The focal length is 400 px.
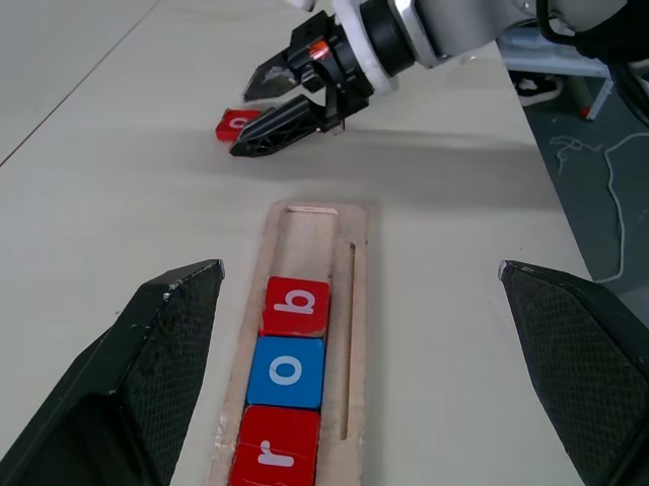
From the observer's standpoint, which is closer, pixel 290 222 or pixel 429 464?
pixel 429 464

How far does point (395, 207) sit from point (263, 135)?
0.097 meters

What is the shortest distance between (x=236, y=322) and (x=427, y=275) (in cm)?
10.2

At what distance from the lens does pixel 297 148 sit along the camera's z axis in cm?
27.5

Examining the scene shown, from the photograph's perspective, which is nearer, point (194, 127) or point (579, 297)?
point (579, 297)

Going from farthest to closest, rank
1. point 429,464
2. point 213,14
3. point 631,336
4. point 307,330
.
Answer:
point 213,14 → point 307,330 → point 429,464 → point 631,336

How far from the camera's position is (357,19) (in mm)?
220

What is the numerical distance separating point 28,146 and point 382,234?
245 mm

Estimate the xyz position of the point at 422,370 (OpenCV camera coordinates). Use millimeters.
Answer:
(45, 58, 182)

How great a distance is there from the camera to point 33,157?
263 mm

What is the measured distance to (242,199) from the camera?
242mm

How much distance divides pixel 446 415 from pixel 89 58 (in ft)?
1.256

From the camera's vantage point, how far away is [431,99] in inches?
12.77

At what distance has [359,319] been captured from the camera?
0.193 m

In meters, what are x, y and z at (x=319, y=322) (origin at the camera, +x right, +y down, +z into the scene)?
(-0.002, 0.037, 0.189)

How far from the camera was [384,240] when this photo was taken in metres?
0.229

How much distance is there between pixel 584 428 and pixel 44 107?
362 mm

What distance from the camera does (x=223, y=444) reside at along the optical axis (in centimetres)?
15.6

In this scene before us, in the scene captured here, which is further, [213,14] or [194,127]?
[213,14]

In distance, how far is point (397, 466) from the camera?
0.157 m

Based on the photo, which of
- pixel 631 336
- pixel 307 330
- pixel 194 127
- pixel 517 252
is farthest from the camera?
pixel 194 127

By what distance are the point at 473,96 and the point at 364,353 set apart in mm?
251

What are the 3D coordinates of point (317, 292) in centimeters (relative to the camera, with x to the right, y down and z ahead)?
(-0.3, 2.4, 20.0)
